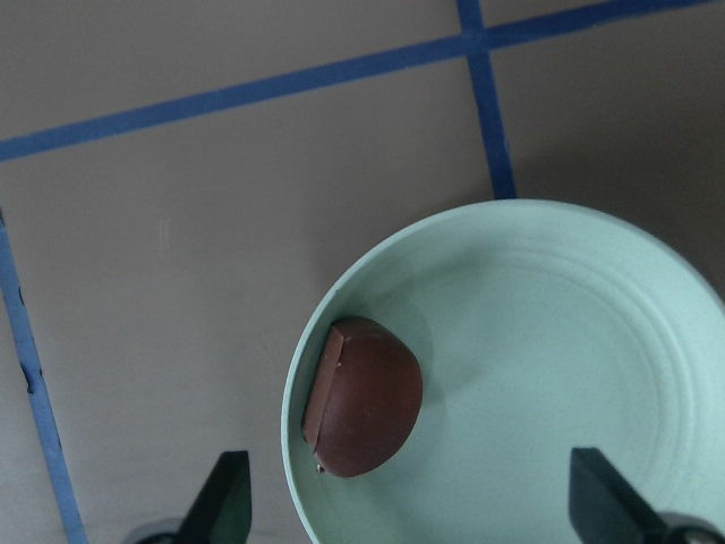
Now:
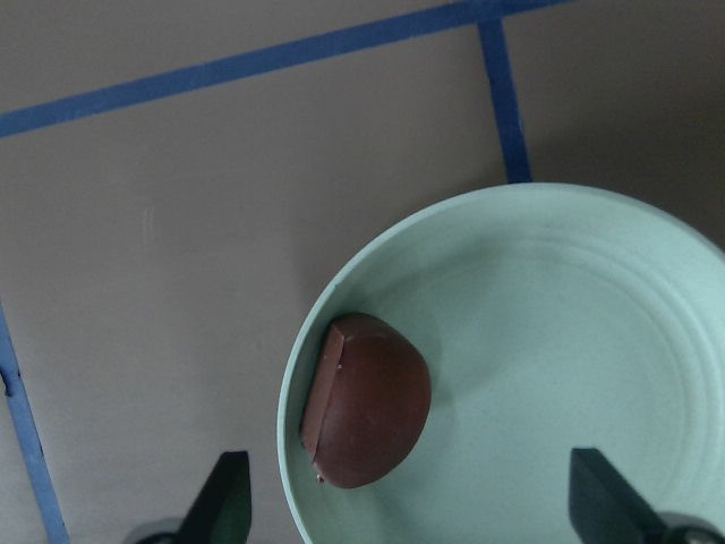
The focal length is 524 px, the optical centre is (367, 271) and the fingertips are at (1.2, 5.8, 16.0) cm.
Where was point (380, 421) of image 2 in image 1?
[375, 415]
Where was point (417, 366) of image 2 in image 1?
[410, 366]
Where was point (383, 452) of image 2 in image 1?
[378, 444]
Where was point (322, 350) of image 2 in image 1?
[323, 350]
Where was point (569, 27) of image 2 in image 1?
[550, 60]
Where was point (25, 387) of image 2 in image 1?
[46, 384]
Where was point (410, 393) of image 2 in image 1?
[403, 390]
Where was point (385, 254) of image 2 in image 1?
[381, 263]
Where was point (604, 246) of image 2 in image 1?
[582, 257]
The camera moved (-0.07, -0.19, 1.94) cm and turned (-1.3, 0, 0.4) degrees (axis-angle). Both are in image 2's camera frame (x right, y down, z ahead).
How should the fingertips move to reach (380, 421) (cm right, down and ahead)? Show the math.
Same point in image 1: (375, 415)
Lens distortion: small
Corrected for the turn = (375, 415) rotated by (1.3, 0, -0.4) degrees = (376, 402)
Shift in y = 402 - 421 = -19 px
Pixels from centre = 402 - 271 = 131 px
Depth = (focal length * move down - pixels from centre * move ahead) / shift = (524 * (-0.19) - 131 * 1.94) / (-19) = (-99.56 - 254.14) / (-19) = -353.7 / (-19) = 18.6 cm
Right of the camera = (x - centre x) * depth / focal length = (380 - 367) * 18.6 / 524 = 0.5 cm
Down from the camera = (y - centre y) * depth / focal length = (421 - 271) * 18.6 / 524 = 5.3 cm
Offset = (right, down, depth) - fingertips = (0.5, 5.3, 18.6) - (1.2, 5.8, 16.0) = (-0.7, -0.5, 2.6) cm
Would the fingertips close on that exact spot? no
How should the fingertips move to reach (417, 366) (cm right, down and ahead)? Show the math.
Same point in image 1: (410, 366)
Lens distortion: small
Corrected for the turn = (410, 366) rotated by (1.3, 0, -0.4) degrees = (410, 353)
Shift in y = 353 - 366 = -13 px
Pixels from centre = 353 - 271 = 82 px
Depth = (focal length * move down - pixels from centre * move ahead) / shift = (524 * (-0.19) - 82 * 1.94) / (-13) = (-99.56 - 159.08) / (-13) = -258.64 / (-13) = 19.9 cm
Right of the camera = (x - centre x) * depth / focal length = (417 - 367) * 19.9 / 524 = 1.9 cm
Down from the camera = (y - centre y) * depth / focal length = (366 - 271) * 19.9 / 524 = 3.6 cm
Offset = (right, down, depth) - fingertips = (1.9, 3.6, 19.9) - (1.2, 5.8, 16.0) = (0.7, -2.2, 3.9) cm
Would the fingertips close on that exact spot? no
